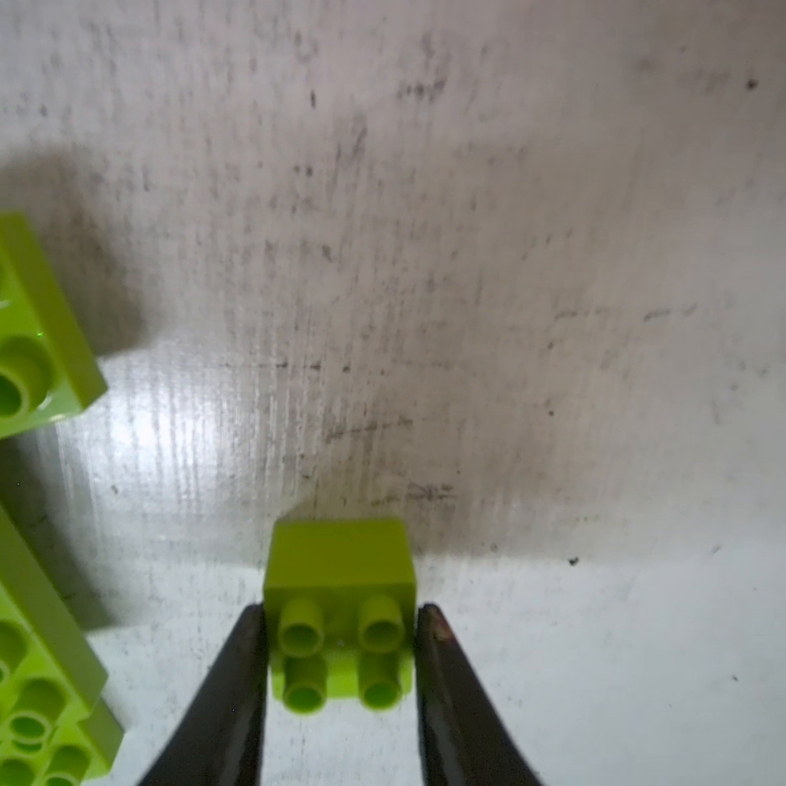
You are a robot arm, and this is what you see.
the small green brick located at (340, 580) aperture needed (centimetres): 3.0
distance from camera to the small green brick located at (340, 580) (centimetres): 9.0
